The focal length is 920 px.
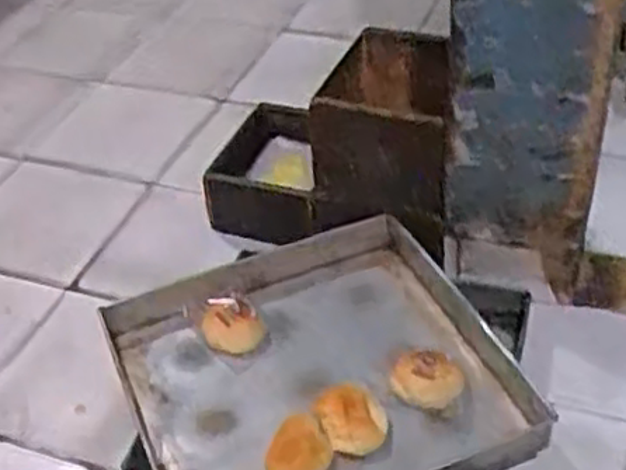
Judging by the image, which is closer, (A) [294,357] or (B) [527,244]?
(A) [294,357]

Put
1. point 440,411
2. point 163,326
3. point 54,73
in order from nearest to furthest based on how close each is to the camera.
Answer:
point 440,411, point 163,326, point 54,73

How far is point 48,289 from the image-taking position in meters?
1.505

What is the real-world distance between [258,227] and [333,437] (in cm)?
51.7

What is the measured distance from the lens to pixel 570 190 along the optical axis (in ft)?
4.278

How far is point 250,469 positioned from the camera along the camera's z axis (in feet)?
3.598

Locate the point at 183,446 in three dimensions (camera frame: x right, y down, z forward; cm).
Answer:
(-16.2, 26.5, 113.7)

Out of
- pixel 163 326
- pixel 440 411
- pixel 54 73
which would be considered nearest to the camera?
pixel 440 411

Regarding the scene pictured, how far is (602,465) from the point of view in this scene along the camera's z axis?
113.6 centimetres

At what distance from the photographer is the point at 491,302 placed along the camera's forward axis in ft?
4.505

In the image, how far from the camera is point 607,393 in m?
1.225

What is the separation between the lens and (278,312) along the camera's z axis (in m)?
1.297

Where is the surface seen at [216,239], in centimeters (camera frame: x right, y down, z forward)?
(-15.9, 0.8, 152.9)

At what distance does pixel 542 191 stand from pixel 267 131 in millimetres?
506

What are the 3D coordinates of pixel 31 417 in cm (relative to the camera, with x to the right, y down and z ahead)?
(-40.0, 25.9, 128.7)

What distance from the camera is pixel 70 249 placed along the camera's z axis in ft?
5.016

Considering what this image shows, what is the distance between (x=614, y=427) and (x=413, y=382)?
0.263 metres

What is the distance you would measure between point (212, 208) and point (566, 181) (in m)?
0.582

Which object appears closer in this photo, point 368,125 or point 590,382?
point 590,382

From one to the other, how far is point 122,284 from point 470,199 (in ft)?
1.864

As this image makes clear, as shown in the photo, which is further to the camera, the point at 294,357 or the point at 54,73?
the point at 54,73

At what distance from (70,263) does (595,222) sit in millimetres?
892

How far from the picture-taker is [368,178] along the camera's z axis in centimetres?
139.4
